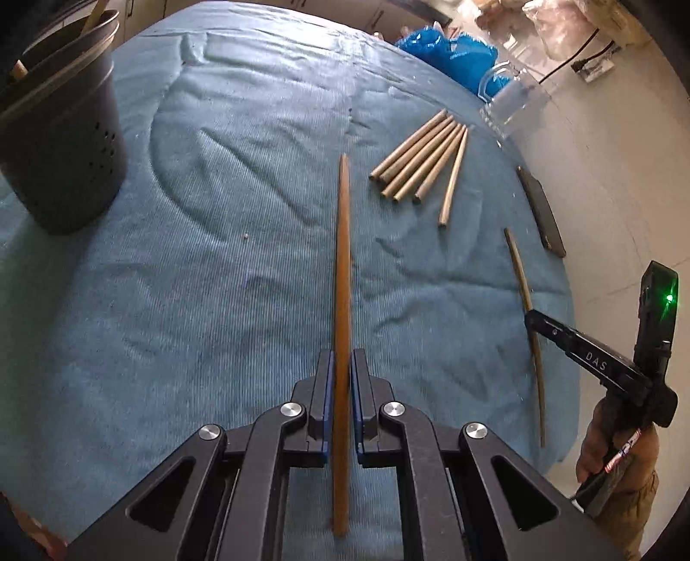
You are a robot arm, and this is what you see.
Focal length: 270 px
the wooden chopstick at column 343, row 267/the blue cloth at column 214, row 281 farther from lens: the wooden chopstick
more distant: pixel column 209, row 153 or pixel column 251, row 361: pixel column 209, row 153
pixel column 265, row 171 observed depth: 14.9 centimeters
